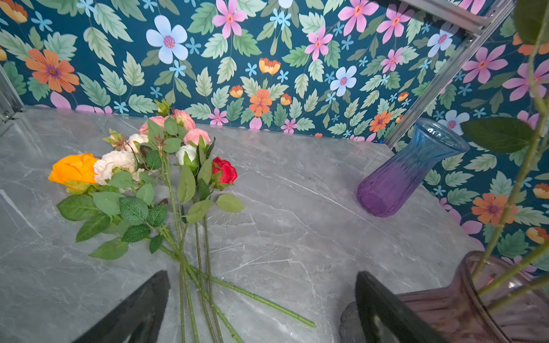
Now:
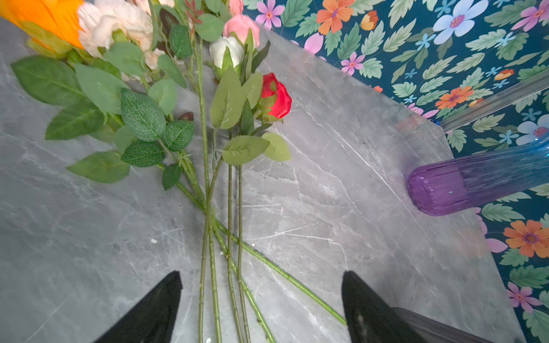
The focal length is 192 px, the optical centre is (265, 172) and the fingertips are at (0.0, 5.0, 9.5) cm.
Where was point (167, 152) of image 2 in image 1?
[152, 228]
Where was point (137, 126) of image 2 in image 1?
[130, 217]
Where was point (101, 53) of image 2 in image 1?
[107, 182]
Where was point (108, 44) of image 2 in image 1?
[110, 176]
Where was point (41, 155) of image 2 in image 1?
[73, 253]
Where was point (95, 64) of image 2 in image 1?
[103, 189]
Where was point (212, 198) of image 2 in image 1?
[184, 250]
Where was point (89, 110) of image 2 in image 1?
[101, 217]
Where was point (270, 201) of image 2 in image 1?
[233, 242]
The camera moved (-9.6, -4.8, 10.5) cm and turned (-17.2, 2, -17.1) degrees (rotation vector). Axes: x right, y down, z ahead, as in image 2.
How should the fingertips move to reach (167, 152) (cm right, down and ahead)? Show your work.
In image 1: (152, 228)
Lens distortion: small
Without the rotation = (152, 228) rotated by (17.2, -2, 17.1) degrees = (142, 134)
Parallax in x = 142 − 167 = -25 px
Pixels from centre = 142 − 265 = -123 px
Depth = (focal length × move right − pixels from centre × move ahead) ÷ parallax = (192 × (-9.6) − (-123) × 10.5) ÷ (-25) = (-1843.2 − (-1291.5)) ÷ (-25) = -551.7 ÷ (-25) = 22.1 cm
Right of the camera = (x − centre x) × depth ÷ focal length = (167 − 265) × 22.1 ÷ 192 = -11.3 cm
Down from the camera = (y − centre y) × depth ÷ focal length = (152 − 172) × 22.1 ÷ 192 = -2.3 cm
From the fingertips = (right, down, depth) − fingertips = (-11.3, -2.3, 22.1) − (0.0, 5.0, 9.5) = (-11.3, -7.3, 12.6) cm
Would the fingertips close on that exact spot? no
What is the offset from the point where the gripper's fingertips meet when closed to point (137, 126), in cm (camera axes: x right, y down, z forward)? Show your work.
In image 1: (130, 217)
Lens distortion: small
Without the rotation = (130, 217) rotated by (17.2, -2, 17.1) degrees = (120, 116)
Parallax in x = 120 − 137 = -17 px
Pixels from centre = 120 − 265 = -145 px
Depth = (focal length × move right − pixels from centre × move ahead) ÷ parallax = (192 × (-9.6) − (-145) × 10.5) ÷ (-17) = (-1843.2 − (-1522.5)) ÷ (-17) = -320.7 ÷ (-17) = 18.9 cm
Right of the camera ≈ -12.6 cm
Down from the camera ≈ -4.3 cm
From the fingertips = (right, down, depth) − fingertips = (-12.6, -4.3, 18.9) − (0.0, 5.0, 9.5) = (-12.6, -9.3, 9.4) cm
Would the fingertips close on that exact spot? no
